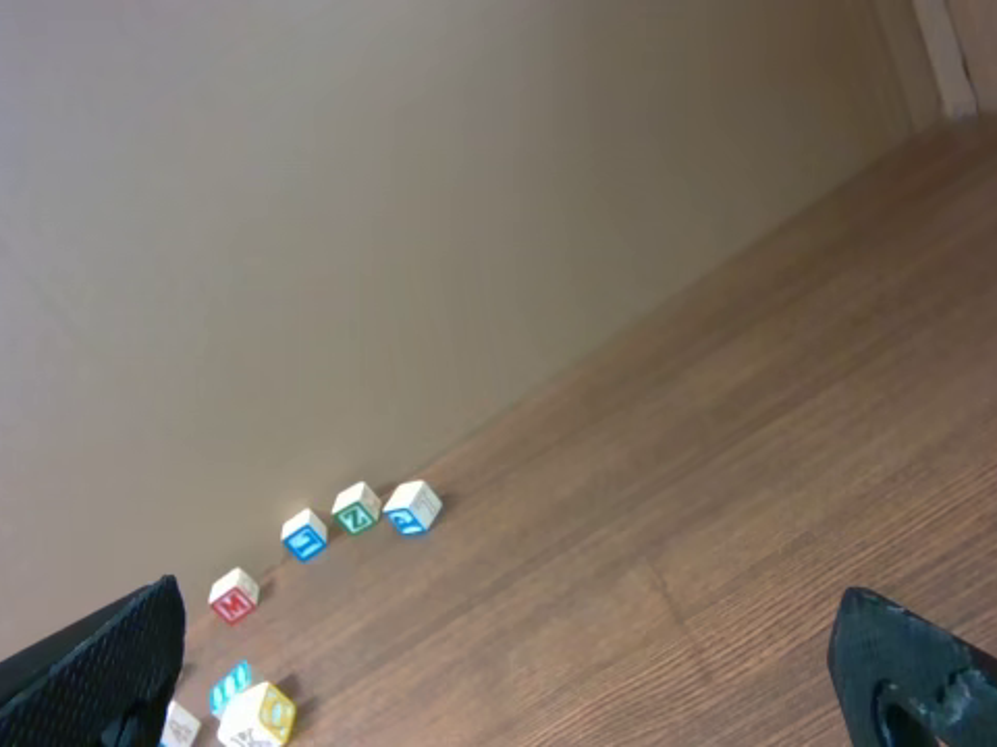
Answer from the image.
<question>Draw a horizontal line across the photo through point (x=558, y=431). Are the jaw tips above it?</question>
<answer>No.</answer>
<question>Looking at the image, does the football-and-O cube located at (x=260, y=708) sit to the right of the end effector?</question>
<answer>No</answer>
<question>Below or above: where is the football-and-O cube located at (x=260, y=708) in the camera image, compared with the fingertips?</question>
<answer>The football-and-O cube located at (x=260, y=708) appears below the fingertips in the camera image.</answer>
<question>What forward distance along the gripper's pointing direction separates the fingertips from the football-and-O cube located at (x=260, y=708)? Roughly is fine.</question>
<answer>9 in from the fingertips.</answer>
